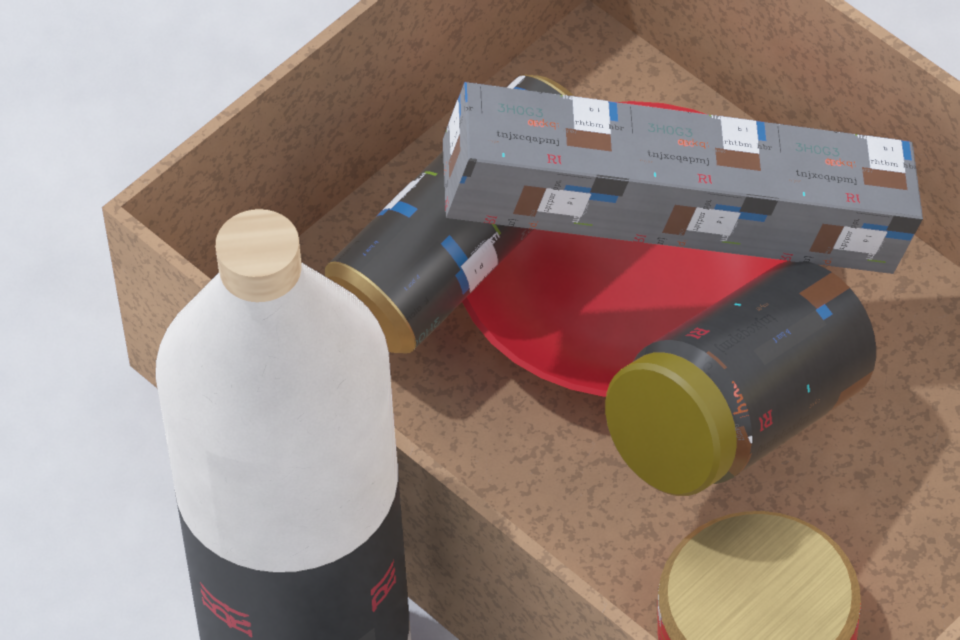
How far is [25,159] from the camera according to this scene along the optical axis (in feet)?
5.945

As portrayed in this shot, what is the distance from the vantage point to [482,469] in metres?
1.703

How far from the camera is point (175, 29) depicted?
1855mm

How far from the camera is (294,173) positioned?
68.55 inches

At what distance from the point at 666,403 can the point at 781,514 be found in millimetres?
90

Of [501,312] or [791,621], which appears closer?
[791,621]

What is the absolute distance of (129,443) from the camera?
1.720m

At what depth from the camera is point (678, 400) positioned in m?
1.587

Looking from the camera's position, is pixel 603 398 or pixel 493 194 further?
pixel 603 398

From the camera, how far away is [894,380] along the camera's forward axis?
67.90 inches

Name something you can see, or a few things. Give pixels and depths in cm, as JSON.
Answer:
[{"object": "bottle", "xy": [283, 449], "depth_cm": 143.2}]

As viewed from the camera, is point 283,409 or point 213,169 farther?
point 213,169

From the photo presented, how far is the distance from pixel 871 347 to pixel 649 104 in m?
0.191

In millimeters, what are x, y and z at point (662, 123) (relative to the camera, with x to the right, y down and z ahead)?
(77, -83, 1636)

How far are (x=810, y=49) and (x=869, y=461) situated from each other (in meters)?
0.188

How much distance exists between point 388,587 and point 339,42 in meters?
0.276

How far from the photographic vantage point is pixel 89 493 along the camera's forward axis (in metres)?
1.705

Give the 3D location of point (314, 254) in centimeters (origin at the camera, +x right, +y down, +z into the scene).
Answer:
(-7.6, -3.0, 177.3)
